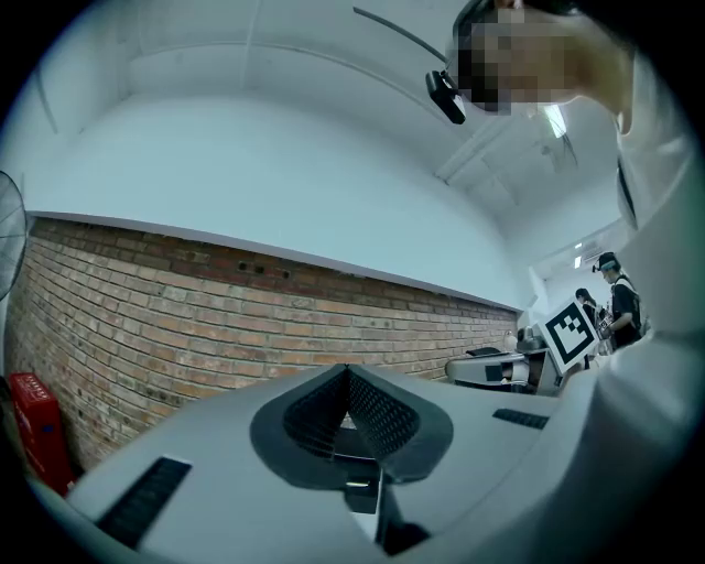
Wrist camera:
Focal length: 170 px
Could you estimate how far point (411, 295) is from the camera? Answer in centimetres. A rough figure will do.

103 cm

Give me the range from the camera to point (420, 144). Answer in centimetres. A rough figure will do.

158 cm

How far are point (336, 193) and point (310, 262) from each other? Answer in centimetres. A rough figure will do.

43 cm

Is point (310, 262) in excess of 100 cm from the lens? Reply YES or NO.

NO

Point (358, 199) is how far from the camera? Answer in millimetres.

901 mm

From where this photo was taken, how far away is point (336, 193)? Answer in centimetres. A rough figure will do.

84 cm

